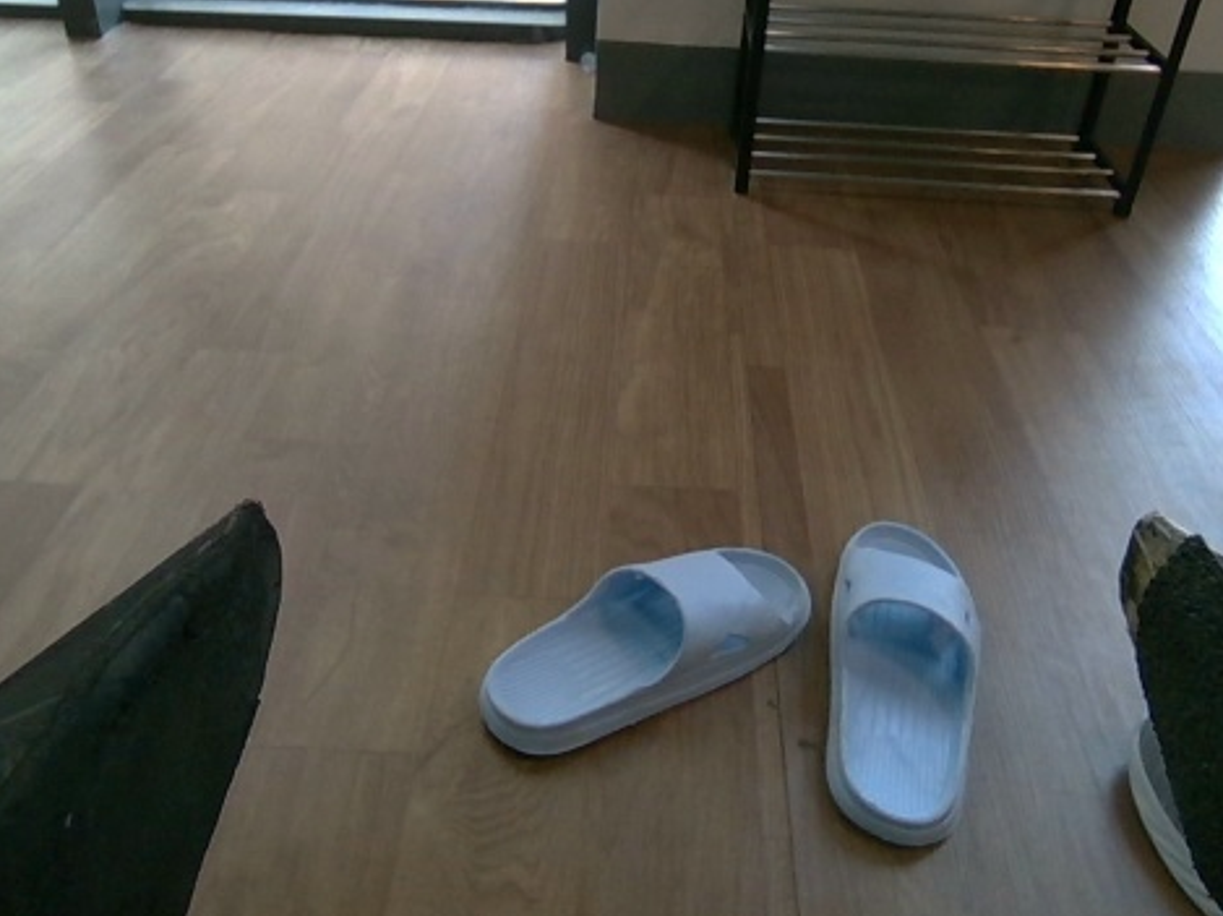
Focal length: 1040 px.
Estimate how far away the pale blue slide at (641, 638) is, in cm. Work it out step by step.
Actual size: about 23.7 cm
Endpoints: (481, 708), (795, 572)
Size in the image = sqrt((795 - 481)^2 + (708 - 572)^2) = 342 px
Depth = focal length * actual size / size in the image = 1040 * 23.7 / 342 = 72.1 cm
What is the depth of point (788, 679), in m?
0.69
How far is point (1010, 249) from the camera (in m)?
1.20
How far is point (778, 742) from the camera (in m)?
0.65
